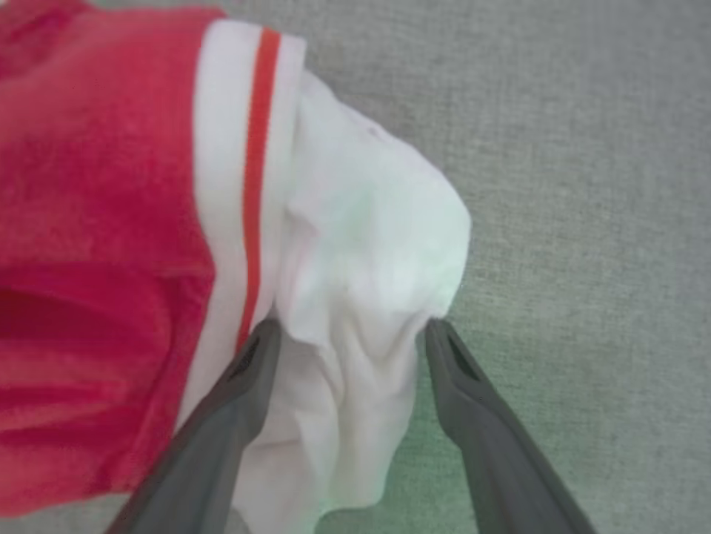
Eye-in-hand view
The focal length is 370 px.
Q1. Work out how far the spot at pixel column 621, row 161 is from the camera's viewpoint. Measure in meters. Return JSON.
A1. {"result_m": 0.128}

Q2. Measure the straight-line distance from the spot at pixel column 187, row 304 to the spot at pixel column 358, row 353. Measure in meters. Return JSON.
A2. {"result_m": 0.046}

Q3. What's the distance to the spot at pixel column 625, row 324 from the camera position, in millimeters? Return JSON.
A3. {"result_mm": 122}

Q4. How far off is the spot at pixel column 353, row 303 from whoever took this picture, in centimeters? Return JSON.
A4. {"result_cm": 9.6}

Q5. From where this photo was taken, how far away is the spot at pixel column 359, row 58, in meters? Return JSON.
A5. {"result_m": 0.119}

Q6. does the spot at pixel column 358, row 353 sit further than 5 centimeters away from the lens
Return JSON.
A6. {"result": true}

